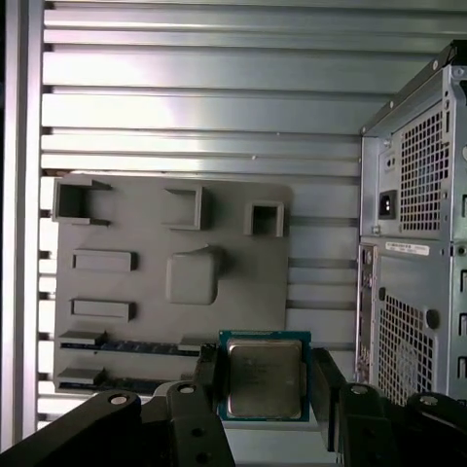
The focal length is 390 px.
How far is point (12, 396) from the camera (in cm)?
37.4
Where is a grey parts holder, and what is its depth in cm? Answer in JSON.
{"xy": [169, 262], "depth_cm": 22.5}
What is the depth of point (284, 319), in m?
0.365
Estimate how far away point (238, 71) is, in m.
0.364
